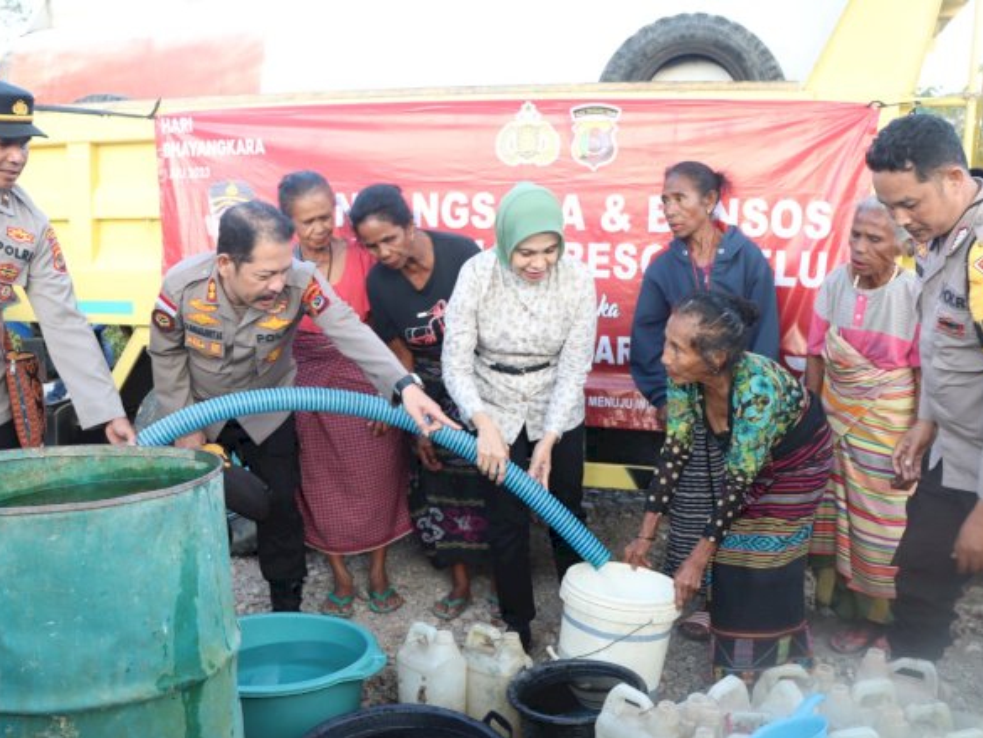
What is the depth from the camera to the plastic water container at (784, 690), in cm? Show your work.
Opposite edges: (751, 689), (811, 689)
Physical size across the line of sight ≈ 17.0 cm
Apparent size = 811 - 751 = 60 px
Focal length ≈ 930 px
Distance from the camera = focal length * physical size / apparent size = 930 * 17.0 / 60 = 263.5 cm
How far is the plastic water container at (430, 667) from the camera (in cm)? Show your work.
Opposite edges: (429, 624), (430, 705)
Physical size across the line of sight ≈ 24.8 cm
Apparent size = sqrt((430 - 429)^2 + (705 - 624)^2) = 81 px
Distance from the camera = focal length * physical size / apparent size = 930 * 24.8 / 81 = 284.7 cm
